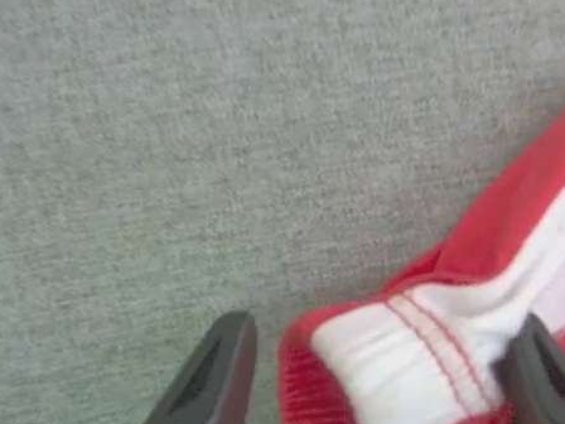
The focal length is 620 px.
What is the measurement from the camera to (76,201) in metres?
0.115

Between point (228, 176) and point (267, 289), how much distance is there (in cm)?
2.2

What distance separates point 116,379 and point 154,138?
0.044 meters

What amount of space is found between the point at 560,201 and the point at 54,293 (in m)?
0.091

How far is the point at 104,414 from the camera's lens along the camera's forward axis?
0.366ft

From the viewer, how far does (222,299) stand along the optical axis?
11.3 cm

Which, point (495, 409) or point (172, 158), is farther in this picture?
point (172, 158)

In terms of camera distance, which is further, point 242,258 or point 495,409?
point 242,258

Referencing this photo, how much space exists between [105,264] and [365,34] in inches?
2.51

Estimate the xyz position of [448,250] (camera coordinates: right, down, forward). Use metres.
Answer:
(0.030, 0.007, 0.109)

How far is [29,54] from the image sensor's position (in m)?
0.117

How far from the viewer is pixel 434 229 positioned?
0.115 metres

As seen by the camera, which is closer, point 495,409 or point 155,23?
point 495,409

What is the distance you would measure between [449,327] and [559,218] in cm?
3.1

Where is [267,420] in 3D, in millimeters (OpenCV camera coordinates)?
(-3, 39, 111)

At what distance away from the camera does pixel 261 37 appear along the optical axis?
118 mm

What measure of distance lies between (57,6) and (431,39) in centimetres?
6.8

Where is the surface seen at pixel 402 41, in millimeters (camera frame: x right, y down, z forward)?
(23, -32, 118)

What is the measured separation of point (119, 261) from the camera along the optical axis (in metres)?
0.114

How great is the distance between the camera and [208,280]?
11.3 centimetres

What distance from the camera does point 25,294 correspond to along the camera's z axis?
113 mm
